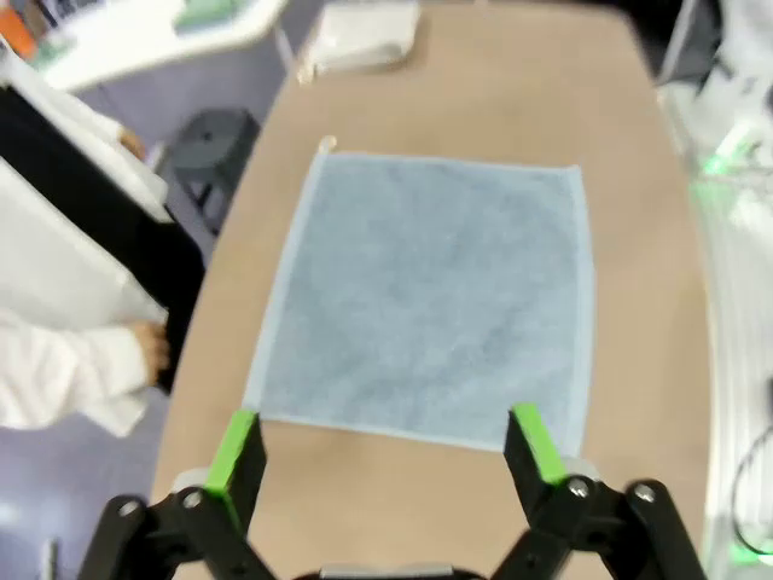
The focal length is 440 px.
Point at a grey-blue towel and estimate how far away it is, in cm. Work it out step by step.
Pixel: (430, 307)
Opposite edges: (272, 289), (593, 312)
Span in the image = √((593 − 272)² + (312 − 289)²) = 322 px
Actual span ≈ 35.5 cm
Depth = focal length × actual span / span in the image = 440 × 35.5 / 322 = 48.5 cm
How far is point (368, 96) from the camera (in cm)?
60.5
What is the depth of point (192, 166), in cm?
128.4
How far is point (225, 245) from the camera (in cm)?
53.3
